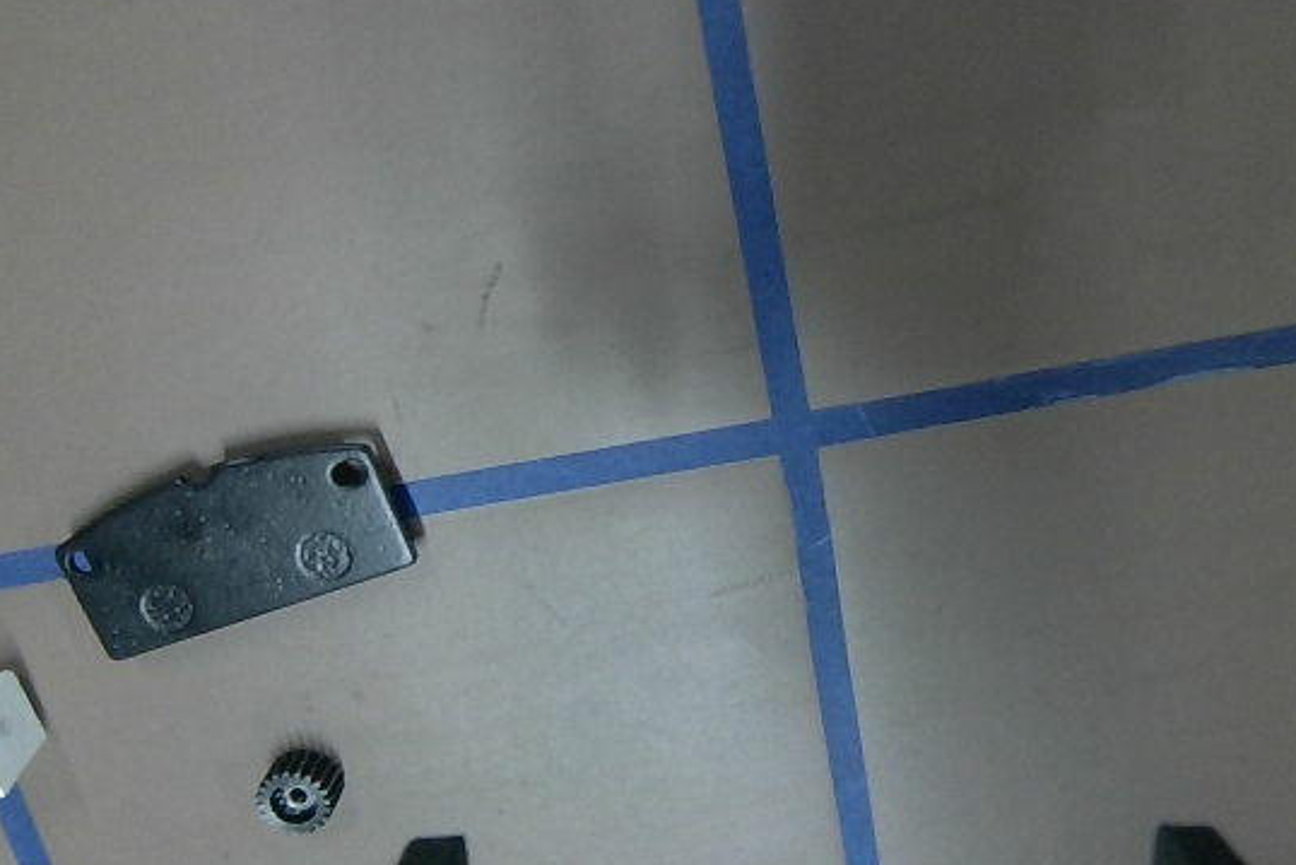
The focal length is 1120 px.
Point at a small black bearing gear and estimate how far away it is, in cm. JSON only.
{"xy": [302, 786], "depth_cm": 31.3}
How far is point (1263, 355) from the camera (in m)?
0.289
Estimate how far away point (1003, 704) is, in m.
0.319
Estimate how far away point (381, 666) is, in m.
0.312
